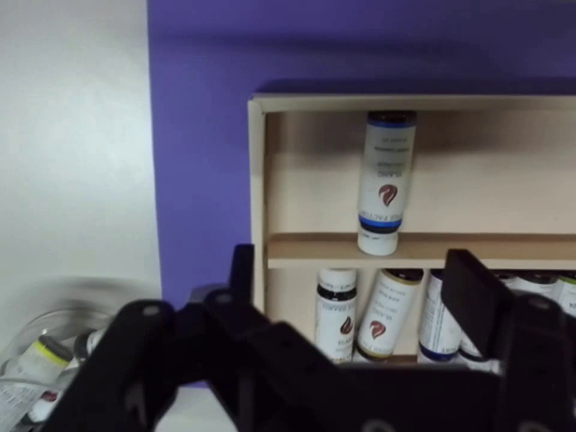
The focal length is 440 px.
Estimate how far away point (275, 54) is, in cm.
22.4
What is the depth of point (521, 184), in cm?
24.9
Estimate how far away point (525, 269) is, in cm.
25.5
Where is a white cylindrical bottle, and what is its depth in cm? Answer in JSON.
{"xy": [390, 137], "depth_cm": 22.1}
